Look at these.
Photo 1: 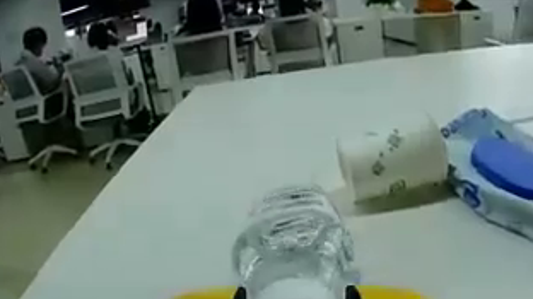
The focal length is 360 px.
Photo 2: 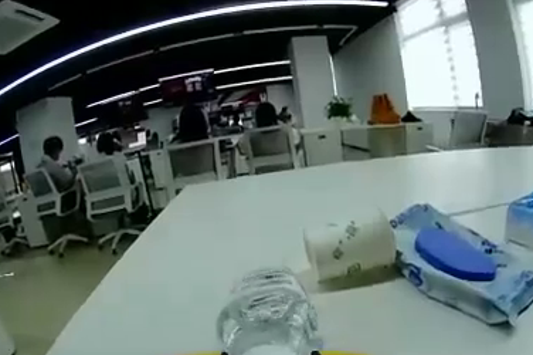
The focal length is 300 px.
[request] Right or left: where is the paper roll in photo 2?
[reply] Right.
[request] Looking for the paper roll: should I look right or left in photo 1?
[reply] Right.
